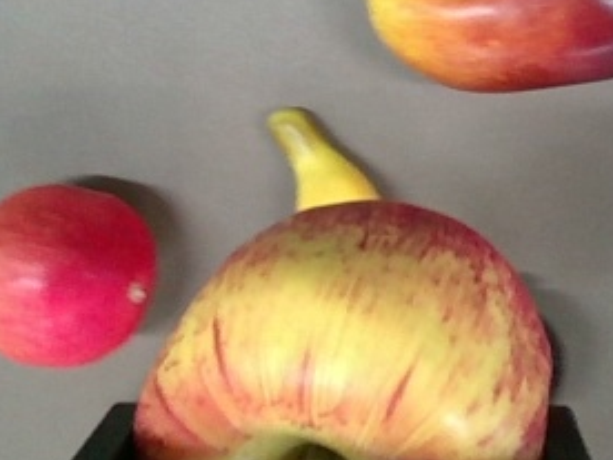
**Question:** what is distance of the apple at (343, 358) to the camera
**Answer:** 12.5 centimeters

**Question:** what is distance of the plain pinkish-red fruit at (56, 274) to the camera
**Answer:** 35.1 centimeters

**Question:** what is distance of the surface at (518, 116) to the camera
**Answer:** 36.0 centimeters

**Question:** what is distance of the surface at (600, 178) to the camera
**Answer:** 36.1 centimeters

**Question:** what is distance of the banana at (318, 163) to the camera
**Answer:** 36.3 centimeters

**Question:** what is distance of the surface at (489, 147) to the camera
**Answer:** 36.7 centimeters

